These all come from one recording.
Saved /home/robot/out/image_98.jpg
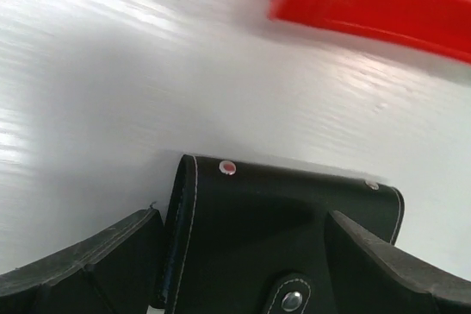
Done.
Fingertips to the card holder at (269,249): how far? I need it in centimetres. 1.8 cm
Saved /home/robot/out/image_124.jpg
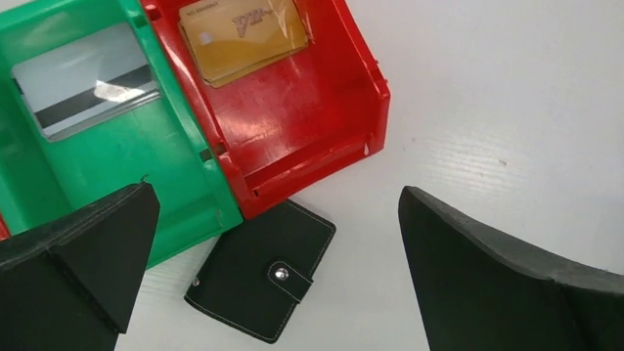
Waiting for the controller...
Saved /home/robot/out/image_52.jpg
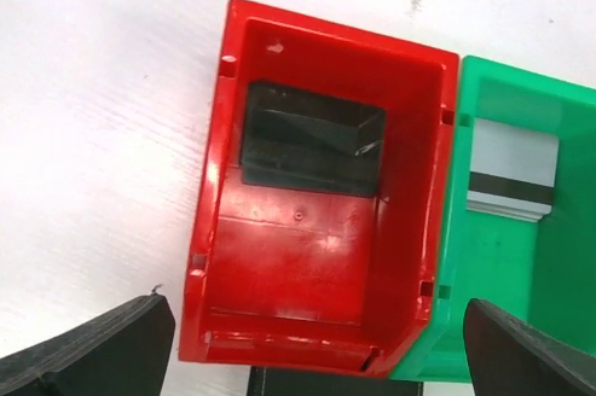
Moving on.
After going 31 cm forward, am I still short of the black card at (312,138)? no
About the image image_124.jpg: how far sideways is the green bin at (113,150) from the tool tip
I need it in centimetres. left 13.0 cm
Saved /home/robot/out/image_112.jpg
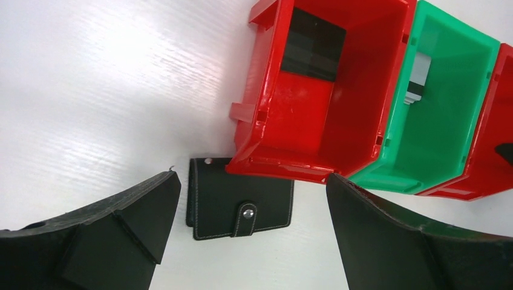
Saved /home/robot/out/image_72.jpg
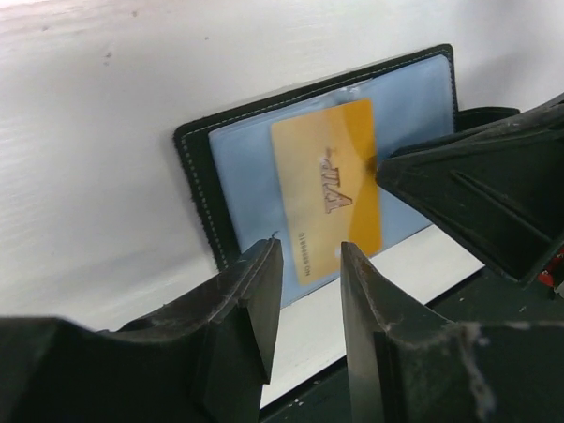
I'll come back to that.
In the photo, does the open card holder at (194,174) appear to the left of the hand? yes
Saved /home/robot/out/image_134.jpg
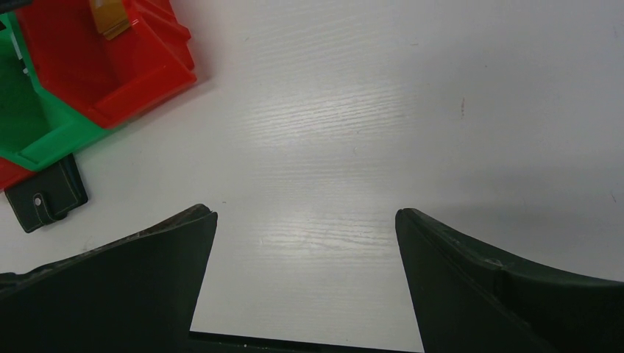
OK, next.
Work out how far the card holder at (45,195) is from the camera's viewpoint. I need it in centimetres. 37.9 cm
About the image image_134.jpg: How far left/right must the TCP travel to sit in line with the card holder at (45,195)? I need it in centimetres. left 31.6 cm
